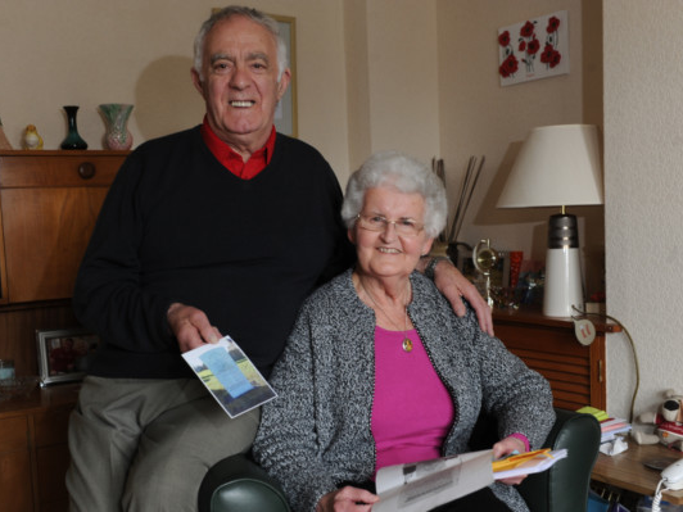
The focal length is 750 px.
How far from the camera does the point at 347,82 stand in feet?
11.8

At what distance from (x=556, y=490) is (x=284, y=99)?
7.30ft

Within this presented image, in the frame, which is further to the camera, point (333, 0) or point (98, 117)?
point (333, 0)

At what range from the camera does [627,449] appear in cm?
235

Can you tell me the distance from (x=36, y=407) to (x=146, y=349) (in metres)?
0.98

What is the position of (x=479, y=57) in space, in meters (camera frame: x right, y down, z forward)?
(0.62, -0.90, 3.40)

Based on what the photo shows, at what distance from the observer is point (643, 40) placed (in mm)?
2358

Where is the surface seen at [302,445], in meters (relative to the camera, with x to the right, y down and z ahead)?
(-0.09, 0.41, 1.64)

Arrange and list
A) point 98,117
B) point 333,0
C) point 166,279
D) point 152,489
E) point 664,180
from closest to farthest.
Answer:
1. point 152,489
2. point 166,279
3. point 664,180
4. point 98,117
5. point 333,0

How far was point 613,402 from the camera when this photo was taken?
2535mm

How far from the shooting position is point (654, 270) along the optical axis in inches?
93.2

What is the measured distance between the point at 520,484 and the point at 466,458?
0.37 m

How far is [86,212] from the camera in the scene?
8.76 feet

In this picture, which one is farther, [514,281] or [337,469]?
[514,281]

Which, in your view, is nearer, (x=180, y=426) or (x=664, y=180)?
(x=180, y=426)

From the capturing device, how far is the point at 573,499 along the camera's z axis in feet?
5.82

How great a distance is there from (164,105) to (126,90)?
0.55 ft

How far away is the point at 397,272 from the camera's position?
1.78 meters

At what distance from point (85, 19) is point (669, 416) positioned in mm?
2516

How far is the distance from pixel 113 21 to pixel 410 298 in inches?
72.9

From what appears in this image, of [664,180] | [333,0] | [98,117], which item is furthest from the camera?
[333,0]

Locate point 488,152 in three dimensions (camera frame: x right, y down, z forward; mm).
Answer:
(656, -464, 3373)

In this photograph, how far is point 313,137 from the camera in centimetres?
351
